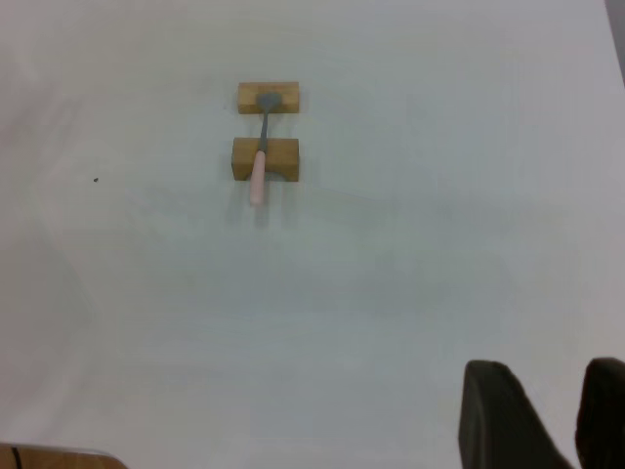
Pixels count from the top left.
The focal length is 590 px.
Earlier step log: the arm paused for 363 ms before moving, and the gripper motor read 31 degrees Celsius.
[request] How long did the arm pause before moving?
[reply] The arm paused for 363 ms.
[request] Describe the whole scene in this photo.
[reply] A utensil with a pink handle and a grey head rests across two wooden blocks on a pale, mostly empty surface. Two dark gripper fingers reach in from the bottom right corner, and a bit of brown shows at the bottom left.
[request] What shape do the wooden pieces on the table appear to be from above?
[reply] Rectangular
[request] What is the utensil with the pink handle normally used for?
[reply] It is normally used for scooping, stirring or serving food.
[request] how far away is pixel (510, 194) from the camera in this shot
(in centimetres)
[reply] Its depth is about 55.8 centimetres.
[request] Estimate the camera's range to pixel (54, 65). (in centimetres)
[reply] I'd say 63.4 centimetres.
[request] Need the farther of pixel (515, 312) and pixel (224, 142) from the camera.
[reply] My answer is pixel (224, 142).
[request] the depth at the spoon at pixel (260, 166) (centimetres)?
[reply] Around 52.6 centimetres.
